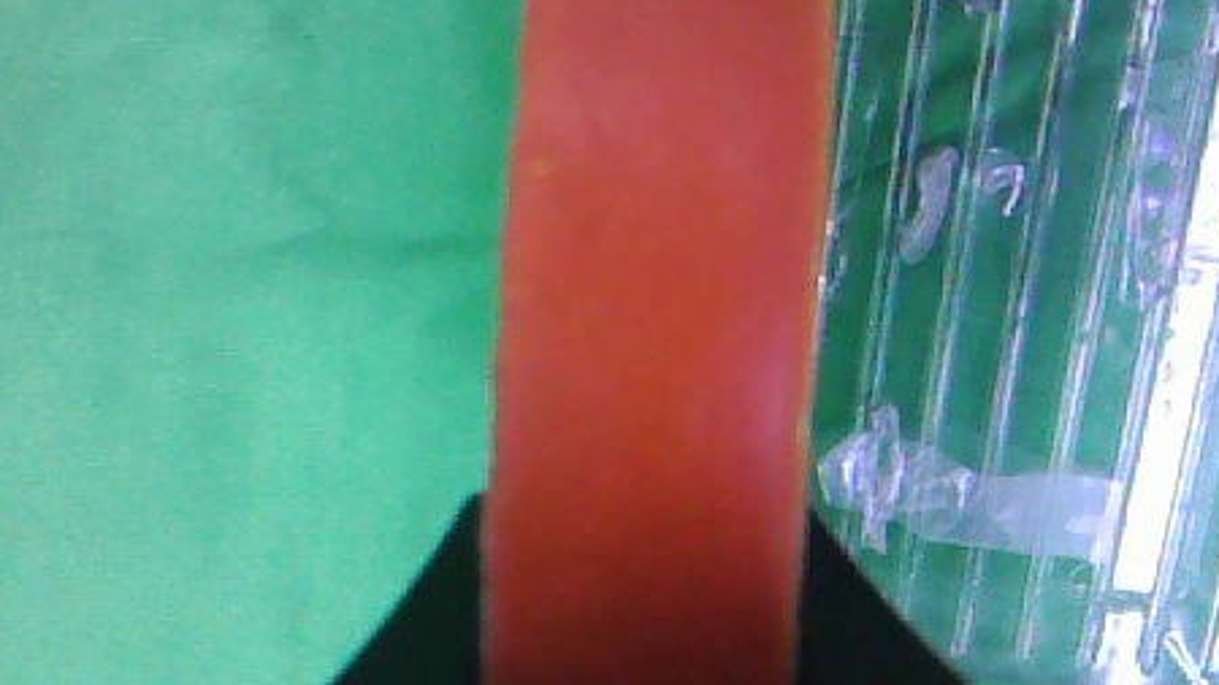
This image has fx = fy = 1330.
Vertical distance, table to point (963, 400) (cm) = 0
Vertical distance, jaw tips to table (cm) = 10
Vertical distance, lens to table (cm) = 21
